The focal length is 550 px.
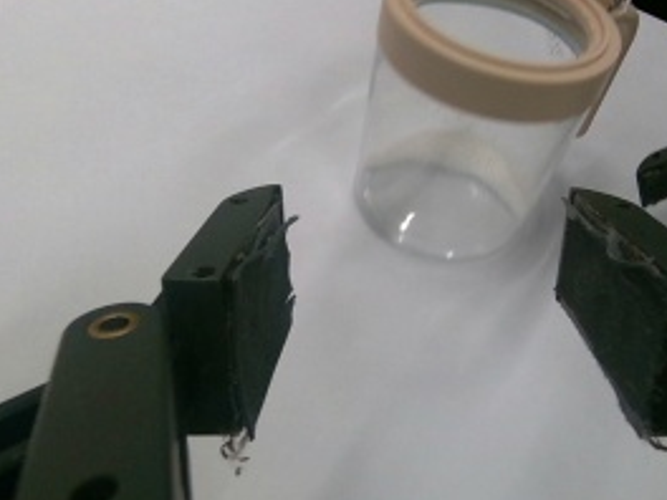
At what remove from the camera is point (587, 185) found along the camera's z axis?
0.264 m

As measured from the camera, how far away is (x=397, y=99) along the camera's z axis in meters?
0.183

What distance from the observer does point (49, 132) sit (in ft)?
0.832

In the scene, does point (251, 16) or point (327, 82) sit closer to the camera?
point (327, 82)

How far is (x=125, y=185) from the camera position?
239 mm

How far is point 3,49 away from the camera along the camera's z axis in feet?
0.940

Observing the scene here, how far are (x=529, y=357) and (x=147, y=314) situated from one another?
162 mm

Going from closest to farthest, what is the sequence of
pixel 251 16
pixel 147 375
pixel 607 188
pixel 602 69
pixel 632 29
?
1. pixel 147 375
2. pixel 602 69
3. pixel 632 29
4. pixel 607 188
5. pixel 251 16

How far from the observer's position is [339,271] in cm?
22.0

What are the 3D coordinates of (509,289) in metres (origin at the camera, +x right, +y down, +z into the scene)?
(0.073, 0.016, 0.221)

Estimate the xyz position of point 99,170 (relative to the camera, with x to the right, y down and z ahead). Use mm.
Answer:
(-98, -34, 243)

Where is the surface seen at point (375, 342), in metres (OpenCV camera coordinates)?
(0.016, 0.034, 0.202)

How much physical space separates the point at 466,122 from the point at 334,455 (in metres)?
0.114

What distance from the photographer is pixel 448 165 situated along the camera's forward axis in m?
0.188

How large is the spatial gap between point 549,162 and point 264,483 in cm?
14.3

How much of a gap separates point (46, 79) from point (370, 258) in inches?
7.14

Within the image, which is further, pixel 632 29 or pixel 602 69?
pixel 632 29

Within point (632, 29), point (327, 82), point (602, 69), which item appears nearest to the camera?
point (602, 69)

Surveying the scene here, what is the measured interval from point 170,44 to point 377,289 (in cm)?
18.6

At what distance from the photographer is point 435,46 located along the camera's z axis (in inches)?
6.23

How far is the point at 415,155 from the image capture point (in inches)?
7.58

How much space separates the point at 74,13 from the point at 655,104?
339mm

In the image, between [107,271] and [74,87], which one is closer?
[107,271]
